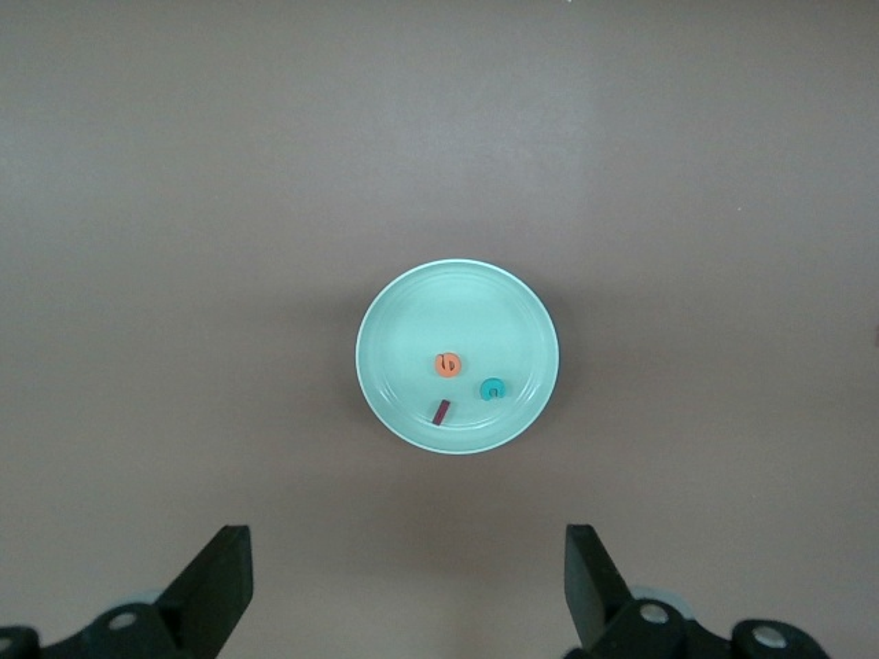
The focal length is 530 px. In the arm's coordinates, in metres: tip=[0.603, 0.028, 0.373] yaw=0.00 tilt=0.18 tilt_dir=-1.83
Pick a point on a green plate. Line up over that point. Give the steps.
Green plate: at (469, 309)
Going straight down, the gripper lands at: (450, 301)
Gap right in the picture ≈ 0.019 m
Gap up in the picture ≈ -0.009 m
Picture right, in the arm's axes = (cos(yaw), sin(yaw)) = (cos(0.00), sin(0.00)) = (1.000, 0.000)
Picture up, in the arm's axes = (-sin(yaw), cos(yaw)) = (0.000, 1.000)
Move = gap right × picture right + gap up × picture up = 0.019 × (1.000, 0.000) + (-0.009) × (0.000, 1.000) = (0.019, -0.009) m
Target = tip + move = (0.603, 0.028) + (0.019, -0.009) = (0.622, 0.019) m
Length of the move = √(0.019² + (-0.009)²) = 0.021 m
Lined up before moving (within 0.02 m)? 0.021 ≥ 0.02, so no
